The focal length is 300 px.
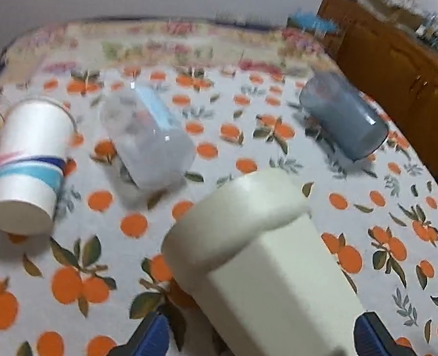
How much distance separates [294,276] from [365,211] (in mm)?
188

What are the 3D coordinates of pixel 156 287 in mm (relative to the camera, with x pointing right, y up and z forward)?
(-44, -71, 189)

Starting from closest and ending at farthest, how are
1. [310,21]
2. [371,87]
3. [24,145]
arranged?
1. [24,145]
2. [371,87]
3. [310,21]

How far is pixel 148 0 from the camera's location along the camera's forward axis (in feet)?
5.821

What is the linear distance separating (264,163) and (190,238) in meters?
0.169

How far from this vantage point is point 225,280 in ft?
0.434

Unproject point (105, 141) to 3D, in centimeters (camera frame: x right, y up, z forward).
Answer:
(-11.0, 3.9, 27.5)

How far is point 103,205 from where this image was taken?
0.226m

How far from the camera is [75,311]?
6.57 inches

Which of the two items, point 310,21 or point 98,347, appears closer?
point 98,347

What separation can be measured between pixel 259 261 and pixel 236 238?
0.59 inches

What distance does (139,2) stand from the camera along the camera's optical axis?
1.762 metres

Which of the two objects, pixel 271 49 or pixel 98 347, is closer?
pixel 98 347

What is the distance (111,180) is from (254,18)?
2.200 metres

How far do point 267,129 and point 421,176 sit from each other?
0.225 meters

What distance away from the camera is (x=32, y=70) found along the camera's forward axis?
0.789m

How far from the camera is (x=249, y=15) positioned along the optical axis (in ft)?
6.647

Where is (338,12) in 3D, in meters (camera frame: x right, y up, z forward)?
(0.775, 1.224, 1.803)

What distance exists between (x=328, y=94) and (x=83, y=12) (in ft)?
6.675

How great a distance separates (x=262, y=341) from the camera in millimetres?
121

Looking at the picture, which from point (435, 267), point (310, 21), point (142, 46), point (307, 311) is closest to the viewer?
point (307, 311)

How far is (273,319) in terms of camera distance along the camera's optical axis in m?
0.122

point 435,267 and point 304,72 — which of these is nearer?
point 435,267
